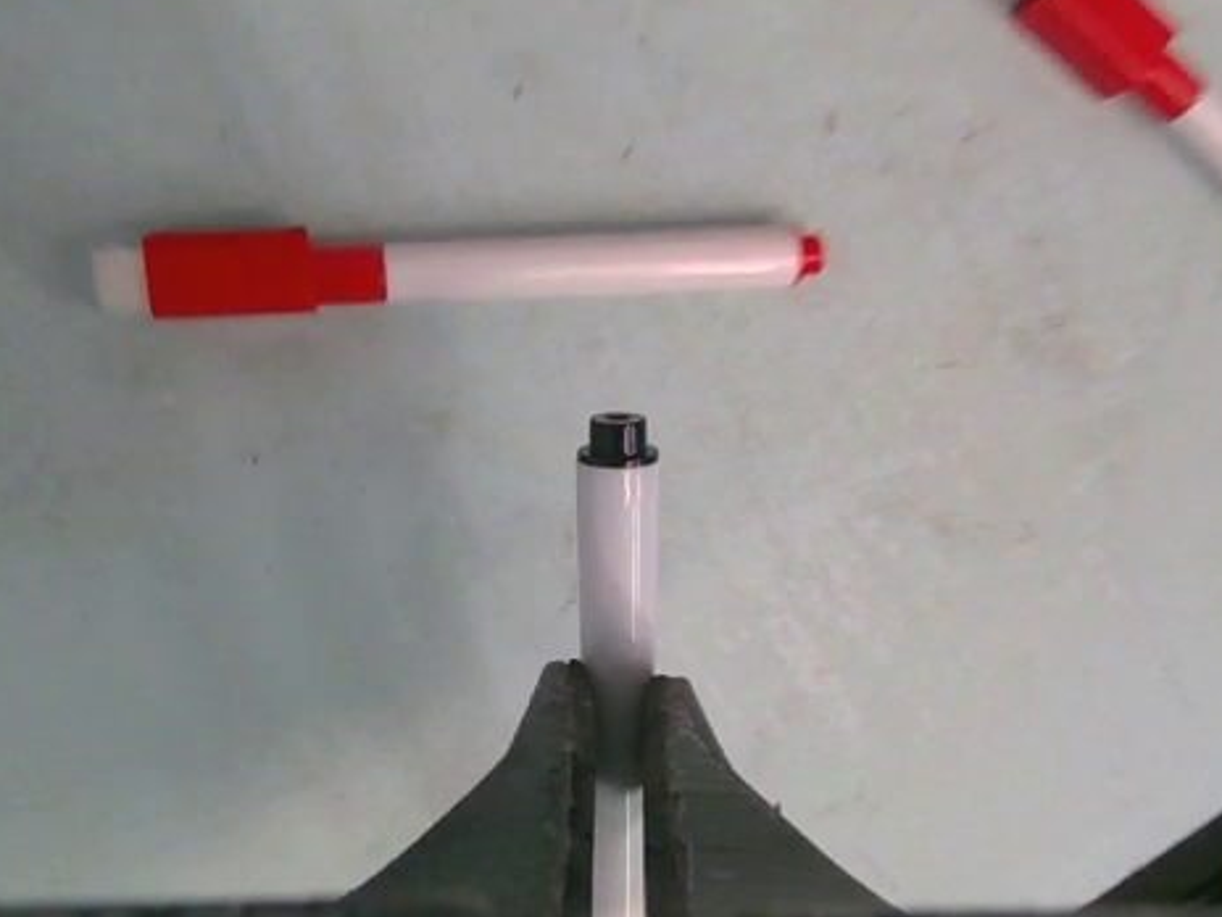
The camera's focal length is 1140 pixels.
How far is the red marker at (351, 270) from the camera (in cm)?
17.6
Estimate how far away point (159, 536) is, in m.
0.179
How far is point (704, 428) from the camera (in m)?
0.196
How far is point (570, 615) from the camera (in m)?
0.196
